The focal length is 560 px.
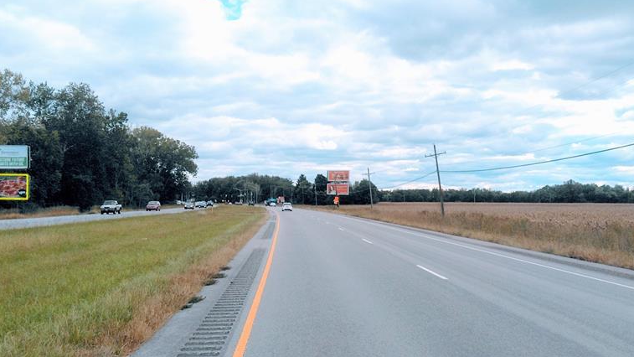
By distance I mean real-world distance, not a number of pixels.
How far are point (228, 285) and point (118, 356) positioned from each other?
6.17 metres

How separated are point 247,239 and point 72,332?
21076 mm

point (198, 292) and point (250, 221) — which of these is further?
point (250, 221)

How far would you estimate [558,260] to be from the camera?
18.5 m

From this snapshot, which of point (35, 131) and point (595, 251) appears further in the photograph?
point (35, 131)

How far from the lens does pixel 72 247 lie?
77.0 ft

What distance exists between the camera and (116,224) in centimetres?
4177

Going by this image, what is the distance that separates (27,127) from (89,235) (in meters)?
52.3

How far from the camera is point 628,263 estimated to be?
53.5ft

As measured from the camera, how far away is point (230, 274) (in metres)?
15.0

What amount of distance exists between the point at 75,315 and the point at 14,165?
51.9 meters

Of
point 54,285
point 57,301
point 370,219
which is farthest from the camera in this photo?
point 370,219

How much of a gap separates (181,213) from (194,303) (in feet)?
226

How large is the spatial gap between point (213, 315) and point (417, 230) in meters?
32.0

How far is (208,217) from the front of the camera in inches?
2398

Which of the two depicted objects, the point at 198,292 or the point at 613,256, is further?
the point at 613,256

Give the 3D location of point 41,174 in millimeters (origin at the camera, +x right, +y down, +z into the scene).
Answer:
(-34503, -385, 74004)

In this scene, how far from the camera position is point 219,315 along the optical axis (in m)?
9.38

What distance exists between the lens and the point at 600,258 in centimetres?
1791

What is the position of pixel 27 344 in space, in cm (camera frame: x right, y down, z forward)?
(-341, 196, 689)

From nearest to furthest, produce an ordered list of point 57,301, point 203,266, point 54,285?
point 57,301 → point 54,285 → point 203,266

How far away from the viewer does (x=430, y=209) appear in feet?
245

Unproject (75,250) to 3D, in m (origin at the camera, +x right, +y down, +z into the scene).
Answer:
(-9.09, 2.77, 22.08)
